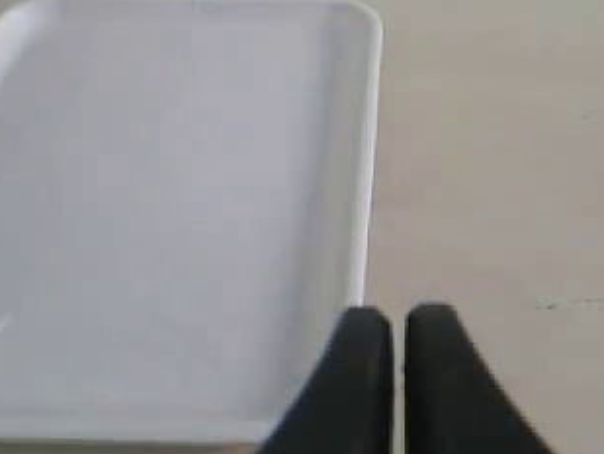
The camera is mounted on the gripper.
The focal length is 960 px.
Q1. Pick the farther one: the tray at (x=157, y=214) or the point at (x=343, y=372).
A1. That would be the tray at (x=157, y=214).

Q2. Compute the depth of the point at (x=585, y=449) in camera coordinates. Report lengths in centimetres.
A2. Roughly 29.6 cm from the viewpoint.

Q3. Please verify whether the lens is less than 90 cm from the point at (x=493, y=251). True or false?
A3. true

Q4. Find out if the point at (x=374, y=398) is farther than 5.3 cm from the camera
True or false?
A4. true

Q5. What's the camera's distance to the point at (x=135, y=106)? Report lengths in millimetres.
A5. Somewhere near 440 mm.

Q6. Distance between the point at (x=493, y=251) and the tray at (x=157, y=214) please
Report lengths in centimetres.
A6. approx 13.2 cm

